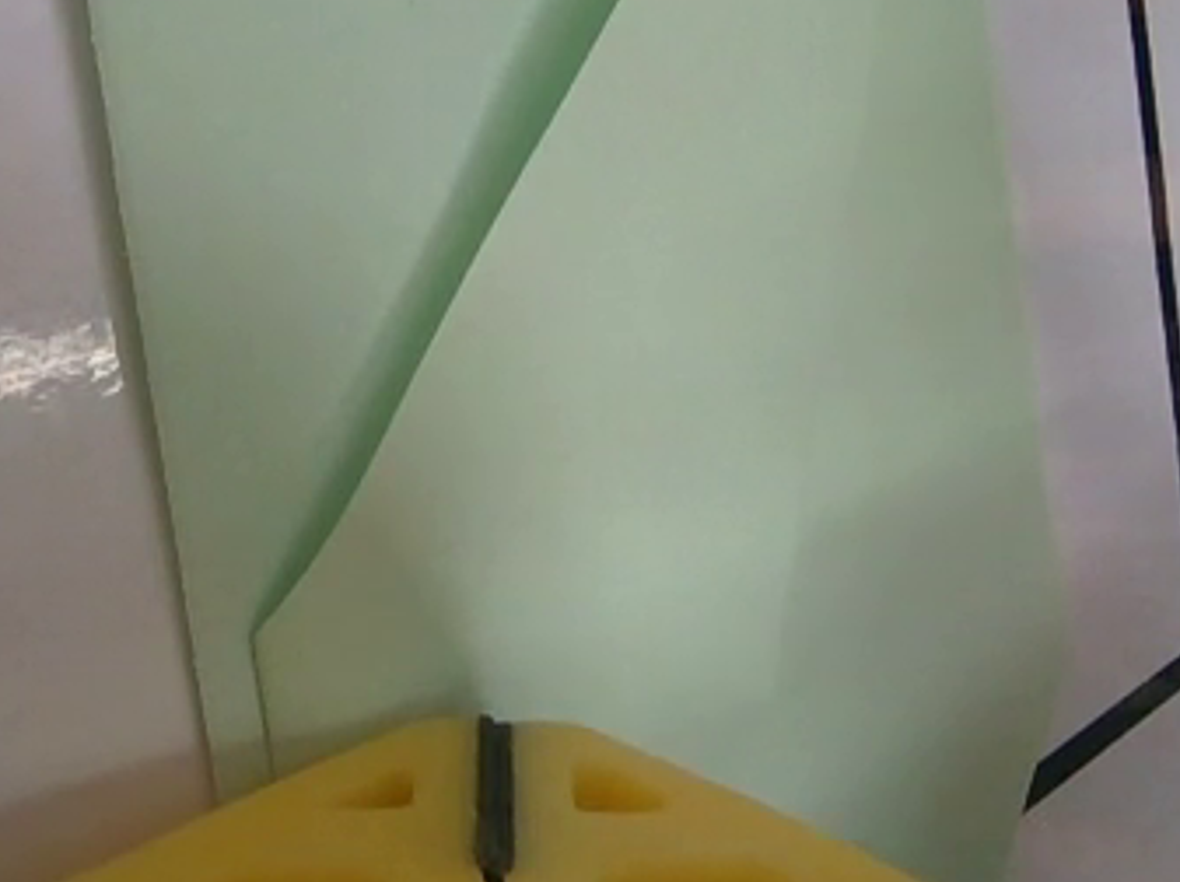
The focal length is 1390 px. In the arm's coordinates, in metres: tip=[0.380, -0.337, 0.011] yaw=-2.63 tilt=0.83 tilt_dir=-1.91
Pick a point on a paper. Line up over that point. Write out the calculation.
Paper: at (551, 141)
Going straight down, the gripper lands at: (456, 778)
Offset right in the image ≈ 0.008 m
Offset up in the image ≈ 0.046 m
Image right, in the arm's axes = (cos(yaw), sin(yaw)) = (cos(-2.63), sin(-2.63)) = (-0.872, -0.490)
Image up, in the arm's axes = (-sin(yaw), cos(yaw)) = (0.490, -0.872)
Move = offset right × image right + offset up × image up = 0.008 × (-0.872, -0.490) + 0.046 × (0.490, -0.872) = (0.016, -0.044) m
Target = tip + move = (0.380, -0.337) + (0.016, -0.044) = (0.396, -0.381) m
Length of the move = √(0.016² + (-0.044)²) = 0.047 m
Lined up already (within 0.02 m)? 0.047 ≥ 0.02, so no
